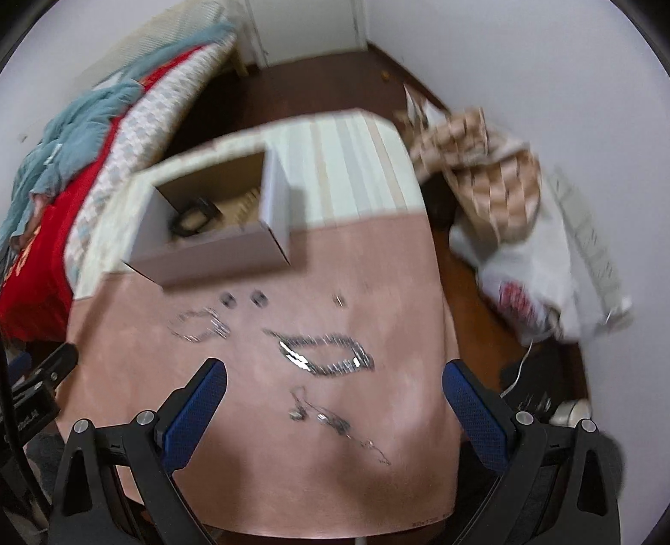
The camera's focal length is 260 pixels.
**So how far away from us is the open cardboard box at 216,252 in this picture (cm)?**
24 cm.

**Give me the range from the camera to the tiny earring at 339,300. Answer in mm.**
251 mm.

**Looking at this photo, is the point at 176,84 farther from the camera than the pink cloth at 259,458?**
Yes.

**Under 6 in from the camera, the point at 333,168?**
No.

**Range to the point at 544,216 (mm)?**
528 mm.

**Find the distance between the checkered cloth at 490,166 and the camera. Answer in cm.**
58 cm.

